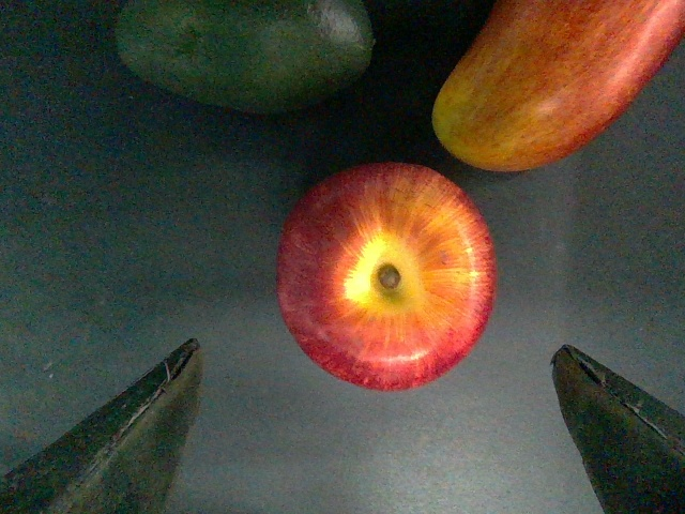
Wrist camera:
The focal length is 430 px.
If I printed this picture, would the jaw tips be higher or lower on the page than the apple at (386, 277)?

lower

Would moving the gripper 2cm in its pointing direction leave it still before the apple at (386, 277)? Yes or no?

yes

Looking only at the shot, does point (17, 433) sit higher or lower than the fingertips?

lower

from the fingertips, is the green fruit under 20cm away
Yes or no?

yes

